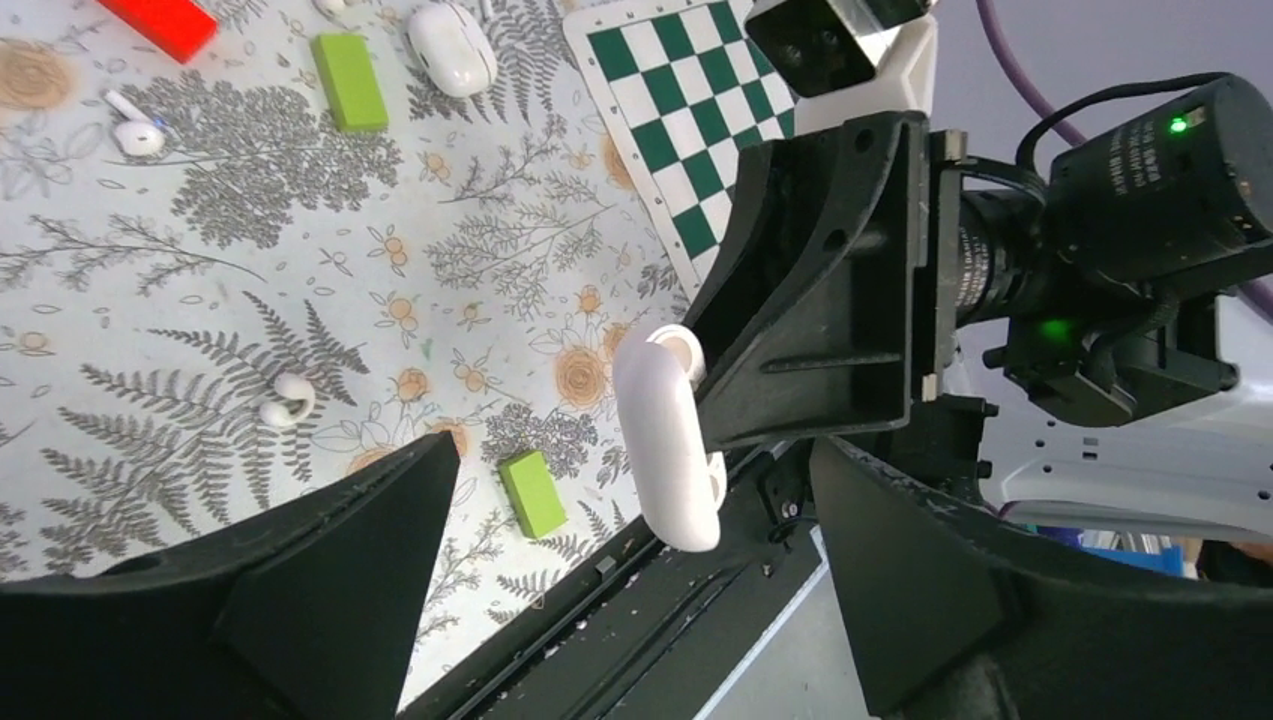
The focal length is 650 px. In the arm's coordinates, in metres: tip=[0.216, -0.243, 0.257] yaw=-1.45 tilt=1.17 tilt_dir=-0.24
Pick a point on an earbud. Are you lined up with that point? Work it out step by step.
Earbud: pixel (293, 389)
Going straight down, the gripper lands at: (332, 462)
Gap right in the image: about -0.024 m
Gap up in the image: about 0.036 m
Image right, in the arm's axes = (cos(yaw), sin(yaw)) = (cos(-1.45), sin(-1.45)) = (0.121, -0.993)
Image up, in the arm's axes = (-sin(yaw), cos(yaw)) = (0.993, 0.121)
Move = gap right * image right + gap up * image up = -0.024 * (0.121, -0.993) + 0.036 * (0.993, 0.121) = (0.033, 0.028) m
Target = tip + move = (0.216, -0.243) + (0.033, 0.028) = (0.249, -0.215) m
Length of the move = sqrt(0.033^2 + 0.028^2) = 0.043 m
Lined up (within 0.02 m)? 0.043 >= 0.02, so no
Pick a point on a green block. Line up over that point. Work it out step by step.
Green block: pixel (343, 56)
Going straight down, the gripper lands at: (332, 462)
Gap right in the image: about -0.017 m
Gap up in the image: about 0.220 m
Image right, in the arm's axes = (cos(yaw), sin(yaw)) = (cos(-1.45), sin(-1.45)) = (0.121, -0.993)
Image up, in the arm's axes = (-sin(yaw), cos(yaw)) = (0.993, 0.121)
Move = gap right * image right + gap up * image up = -0.017 * (0.121, -0.993) + 0.220 * (0.993, 0.121) = (0.216, 0.044) m
Target = tip + move = (0.216, -0.243) + (0.216, 0.044) = (0.432, -0.199) m
Length of the move = sqrt(0.216^2 + 0.044^2) = 0.220 m
Lined up before moving (within 0.02 m)? 0.220 >= 0.02, so no
